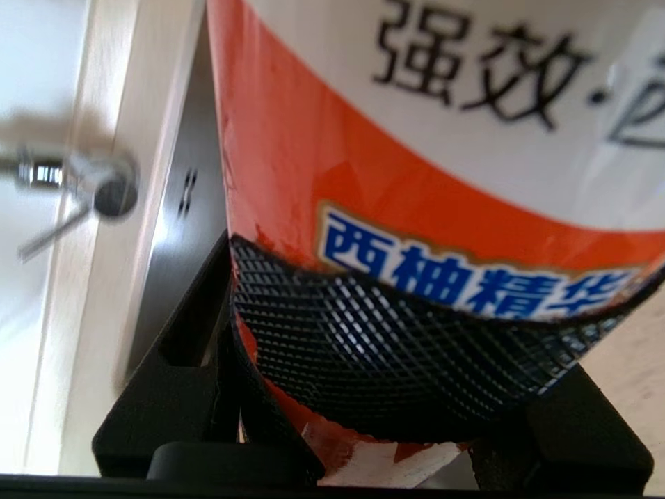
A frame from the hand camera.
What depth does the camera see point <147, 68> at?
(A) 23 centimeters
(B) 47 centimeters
B

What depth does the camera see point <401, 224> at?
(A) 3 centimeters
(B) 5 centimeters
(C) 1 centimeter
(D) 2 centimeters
B

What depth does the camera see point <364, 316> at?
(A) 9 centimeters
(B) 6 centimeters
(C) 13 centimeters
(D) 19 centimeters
B

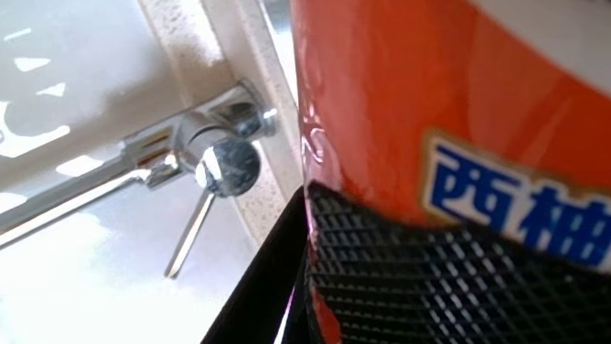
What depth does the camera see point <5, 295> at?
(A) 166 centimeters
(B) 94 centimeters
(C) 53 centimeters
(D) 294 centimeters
C

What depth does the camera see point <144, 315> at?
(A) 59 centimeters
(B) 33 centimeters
A

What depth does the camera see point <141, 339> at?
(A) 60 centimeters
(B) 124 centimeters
A

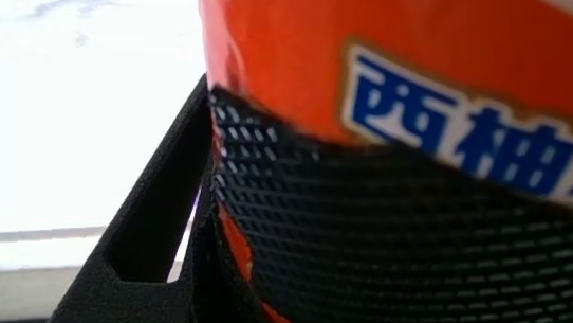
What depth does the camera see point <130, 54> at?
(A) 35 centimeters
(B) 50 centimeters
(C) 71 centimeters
B

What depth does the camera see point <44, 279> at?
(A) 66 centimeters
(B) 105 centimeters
A

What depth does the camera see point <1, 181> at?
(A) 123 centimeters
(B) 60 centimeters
B

